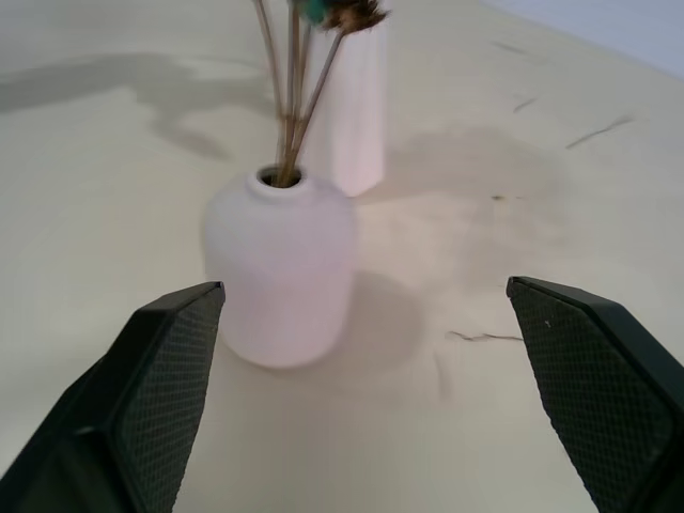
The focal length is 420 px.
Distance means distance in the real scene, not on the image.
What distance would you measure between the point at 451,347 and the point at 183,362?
187 mm

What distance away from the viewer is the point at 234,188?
0.174 meters

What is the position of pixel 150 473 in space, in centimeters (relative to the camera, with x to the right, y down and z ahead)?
(-2.8, 3.3, 6.3)

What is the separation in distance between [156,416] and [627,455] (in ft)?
0.236

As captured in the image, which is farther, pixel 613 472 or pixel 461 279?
pixel 461 279

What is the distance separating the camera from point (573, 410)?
0.076 meters

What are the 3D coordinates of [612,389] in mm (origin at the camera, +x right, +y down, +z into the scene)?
(44, 21, 66)

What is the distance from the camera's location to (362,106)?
0.901 ft

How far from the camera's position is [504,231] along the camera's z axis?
30.8 cm

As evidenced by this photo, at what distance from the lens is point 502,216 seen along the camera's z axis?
0.320 metres

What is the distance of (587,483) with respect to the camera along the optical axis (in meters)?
0.072

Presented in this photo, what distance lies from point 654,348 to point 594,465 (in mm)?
22

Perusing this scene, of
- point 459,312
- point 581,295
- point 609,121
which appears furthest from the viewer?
point 609,121

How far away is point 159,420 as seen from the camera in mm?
66

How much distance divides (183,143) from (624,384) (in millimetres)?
346

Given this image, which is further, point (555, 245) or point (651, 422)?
point (555, 245)

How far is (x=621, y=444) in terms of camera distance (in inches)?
2.53

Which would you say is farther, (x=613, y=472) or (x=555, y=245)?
(x=555, y=245)

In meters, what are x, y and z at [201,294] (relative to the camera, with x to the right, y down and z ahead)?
(-0.029, 0.008, 0.090)

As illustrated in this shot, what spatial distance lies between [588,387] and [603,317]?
12 mm

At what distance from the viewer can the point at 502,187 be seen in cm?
34.5

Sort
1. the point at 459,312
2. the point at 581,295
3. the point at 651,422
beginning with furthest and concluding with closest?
the point at 459,312 → the point at 581,295 → the point at 651,422
